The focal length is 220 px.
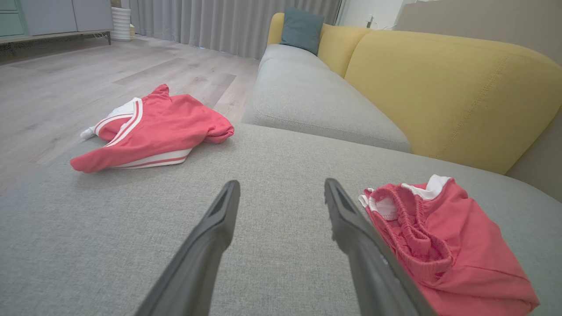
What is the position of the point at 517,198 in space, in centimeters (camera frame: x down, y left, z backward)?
(6.5, -49.1, -41.9)

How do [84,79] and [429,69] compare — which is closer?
[429,69]

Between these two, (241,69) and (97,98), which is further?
(241,69)

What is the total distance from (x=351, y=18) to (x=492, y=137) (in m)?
2.59

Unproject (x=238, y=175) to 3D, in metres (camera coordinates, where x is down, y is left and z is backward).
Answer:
(0.011, 0.059, -0.296)

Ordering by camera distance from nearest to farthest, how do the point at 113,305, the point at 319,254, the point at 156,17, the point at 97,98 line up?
the point at 113,305
the point at 319,254
the point at 97,98
the point at 156,17

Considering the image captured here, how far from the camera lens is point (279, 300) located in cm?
18.2

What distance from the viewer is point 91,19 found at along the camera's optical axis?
6.595ft

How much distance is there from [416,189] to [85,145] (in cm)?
46.4

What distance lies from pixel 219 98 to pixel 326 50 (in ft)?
4.11

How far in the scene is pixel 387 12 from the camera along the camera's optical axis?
1.74m

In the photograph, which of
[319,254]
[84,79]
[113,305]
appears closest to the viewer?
[113,305]

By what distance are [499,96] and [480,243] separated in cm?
57.8

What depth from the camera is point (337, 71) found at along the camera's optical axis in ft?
5.58

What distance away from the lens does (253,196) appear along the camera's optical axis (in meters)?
0.27

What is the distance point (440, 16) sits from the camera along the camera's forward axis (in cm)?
115.1

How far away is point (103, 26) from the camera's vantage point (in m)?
2.18

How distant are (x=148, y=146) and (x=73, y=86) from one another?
1.61m

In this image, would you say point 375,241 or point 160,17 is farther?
point 160,17

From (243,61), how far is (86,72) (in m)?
1.96

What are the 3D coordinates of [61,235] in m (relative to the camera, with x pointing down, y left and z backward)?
(0.063, 0.203, -0.188)

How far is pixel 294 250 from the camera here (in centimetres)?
21.8

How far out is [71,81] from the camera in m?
1.34
